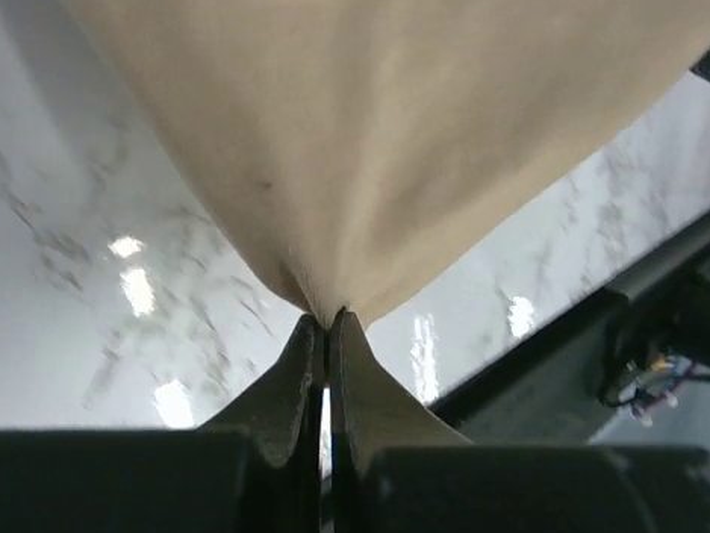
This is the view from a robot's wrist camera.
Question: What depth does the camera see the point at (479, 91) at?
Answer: 19.6 cm

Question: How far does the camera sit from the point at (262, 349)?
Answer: 21.3 cm

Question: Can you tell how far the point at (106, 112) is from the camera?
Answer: 15.0 cm

